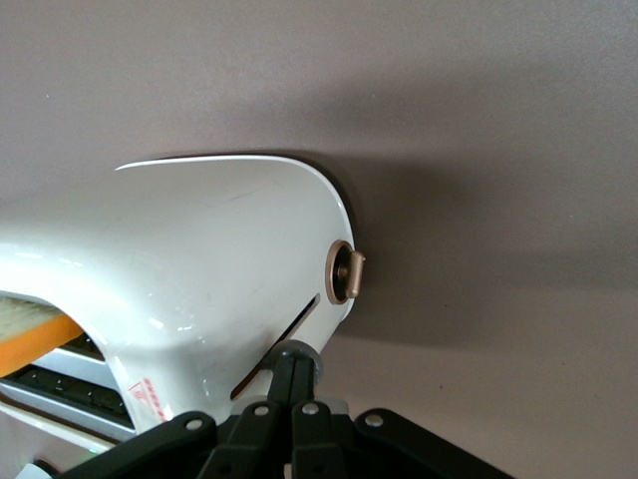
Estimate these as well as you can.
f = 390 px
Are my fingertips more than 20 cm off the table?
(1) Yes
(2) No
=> 2
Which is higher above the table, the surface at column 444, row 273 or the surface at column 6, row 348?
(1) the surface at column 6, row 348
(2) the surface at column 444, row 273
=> 1
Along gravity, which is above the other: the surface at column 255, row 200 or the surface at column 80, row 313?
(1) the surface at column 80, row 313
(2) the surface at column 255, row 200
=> 1
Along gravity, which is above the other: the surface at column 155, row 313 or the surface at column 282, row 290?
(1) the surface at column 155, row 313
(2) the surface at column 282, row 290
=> 1
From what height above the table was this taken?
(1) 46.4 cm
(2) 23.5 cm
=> 2
